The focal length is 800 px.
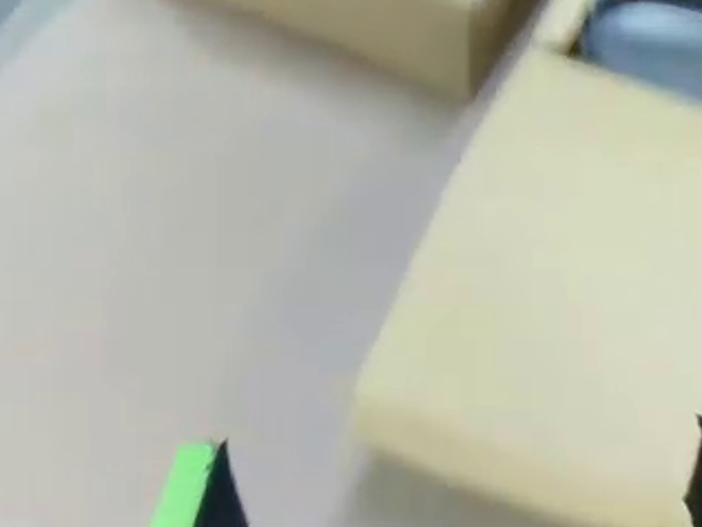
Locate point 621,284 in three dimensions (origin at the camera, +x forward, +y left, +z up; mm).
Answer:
(270, -94, -8)

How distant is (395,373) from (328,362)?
0.404 feet

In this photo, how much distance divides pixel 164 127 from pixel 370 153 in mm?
121

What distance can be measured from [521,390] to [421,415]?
33 millimetres

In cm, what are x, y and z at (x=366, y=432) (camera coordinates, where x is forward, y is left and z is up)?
(24.6, -0.4, -5.3)

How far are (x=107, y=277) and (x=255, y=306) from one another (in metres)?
0.083

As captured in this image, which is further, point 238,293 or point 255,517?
point 238,293

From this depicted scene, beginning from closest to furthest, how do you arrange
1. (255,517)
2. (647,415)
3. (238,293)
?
1. (647,415)
2. (255,517)
3. (238,293)

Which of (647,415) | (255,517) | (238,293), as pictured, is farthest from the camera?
(238,293)

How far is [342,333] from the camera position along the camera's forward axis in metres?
0.383

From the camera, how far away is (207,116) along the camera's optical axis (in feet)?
1.467

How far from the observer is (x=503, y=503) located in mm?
339

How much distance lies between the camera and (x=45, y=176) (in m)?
0.442

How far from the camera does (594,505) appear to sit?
8.78 inches

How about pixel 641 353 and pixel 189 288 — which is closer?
pixel 641 353

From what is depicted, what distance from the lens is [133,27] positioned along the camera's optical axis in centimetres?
48.4

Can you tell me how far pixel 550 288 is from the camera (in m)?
0.272

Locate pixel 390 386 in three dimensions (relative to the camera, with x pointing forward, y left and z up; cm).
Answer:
(25.4, -1.2, -3.9)

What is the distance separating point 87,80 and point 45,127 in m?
0.039

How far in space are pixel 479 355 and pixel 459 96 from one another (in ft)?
0.702

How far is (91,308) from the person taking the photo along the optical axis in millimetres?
401

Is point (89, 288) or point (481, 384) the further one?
point (89, 288)

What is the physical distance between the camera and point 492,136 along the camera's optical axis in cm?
31.4
